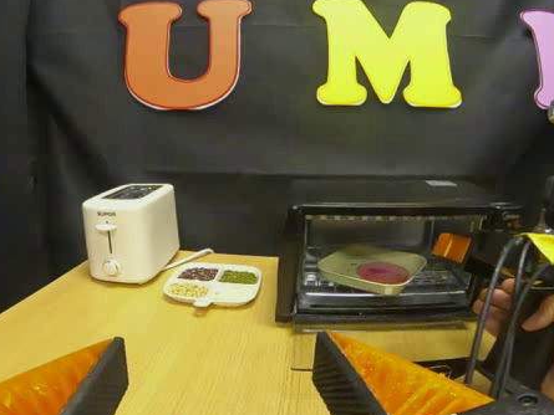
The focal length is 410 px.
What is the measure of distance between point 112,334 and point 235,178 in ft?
1.584

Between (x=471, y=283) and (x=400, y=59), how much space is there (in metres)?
0.579

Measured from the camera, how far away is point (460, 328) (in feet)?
1.640

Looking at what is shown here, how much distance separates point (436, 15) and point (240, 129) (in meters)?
0.566

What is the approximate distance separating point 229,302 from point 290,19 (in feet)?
2.260

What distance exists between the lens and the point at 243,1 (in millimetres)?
789

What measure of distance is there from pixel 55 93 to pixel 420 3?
89.9cm

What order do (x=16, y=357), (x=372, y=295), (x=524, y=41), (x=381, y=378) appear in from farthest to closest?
(x=524, y=41), (x=372, y=295), (x=16, y=357), (x=381, y=378)

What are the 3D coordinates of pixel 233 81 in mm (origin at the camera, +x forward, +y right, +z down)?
(822, -91, -312)

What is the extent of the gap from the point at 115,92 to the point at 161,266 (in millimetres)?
466

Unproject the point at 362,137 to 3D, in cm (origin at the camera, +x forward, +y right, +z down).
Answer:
(83.7, 18.9, -16.9)

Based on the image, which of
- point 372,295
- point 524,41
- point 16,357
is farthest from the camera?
point 524,41

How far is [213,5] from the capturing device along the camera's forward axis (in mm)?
784

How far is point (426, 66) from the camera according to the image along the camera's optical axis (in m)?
0.811

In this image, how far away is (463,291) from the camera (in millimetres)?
536

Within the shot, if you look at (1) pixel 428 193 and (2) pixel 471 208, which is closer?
(2) pixel 471 208

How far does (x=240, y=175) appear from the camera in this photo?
0.852 metres

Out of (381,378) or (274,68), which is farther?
(274,68)

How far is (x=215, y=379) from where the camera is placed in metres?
0.401

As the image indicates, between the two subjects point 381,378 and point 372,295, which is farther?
point 372,295

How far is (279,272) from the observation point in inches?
20.42

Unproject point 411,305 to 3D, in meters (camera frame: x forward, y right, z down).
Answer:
(0.531, 0.194, 0.159)

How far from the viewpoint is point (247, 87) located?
82.5cm
